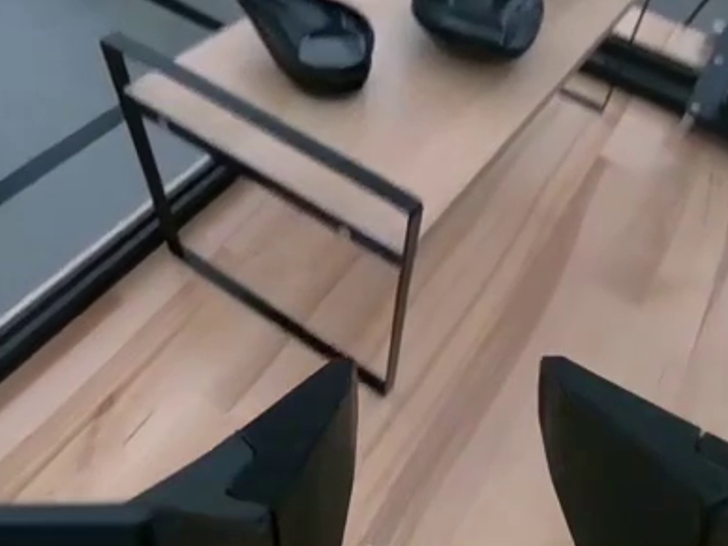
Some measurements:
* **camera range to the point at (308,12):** 36.1 centimeters
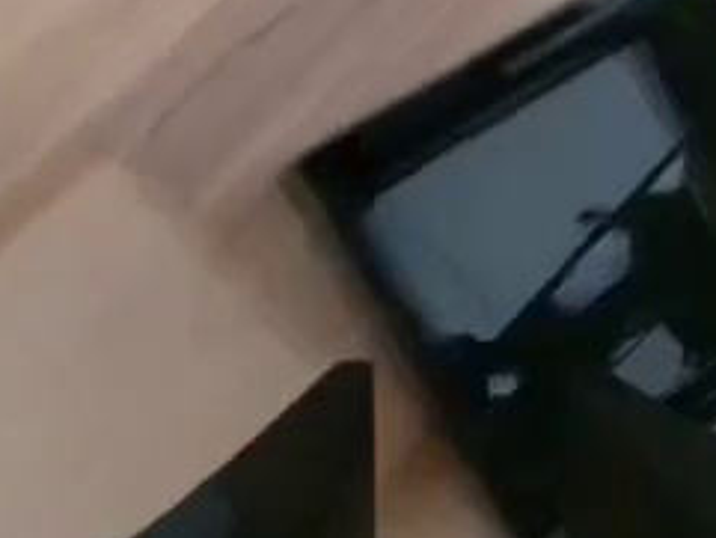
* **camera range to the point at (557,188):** 12.3 centimeters
